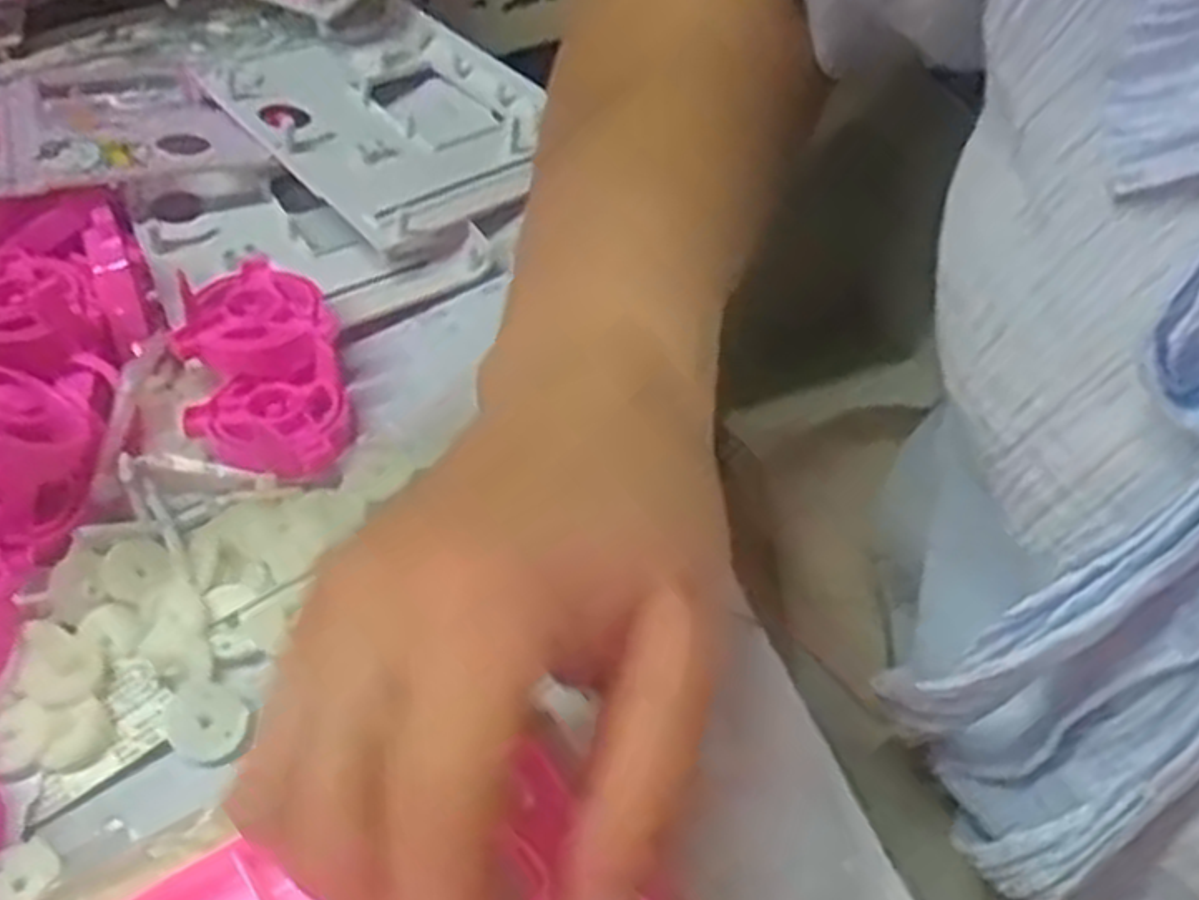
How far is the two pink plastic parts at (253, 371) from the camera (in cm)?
41.4
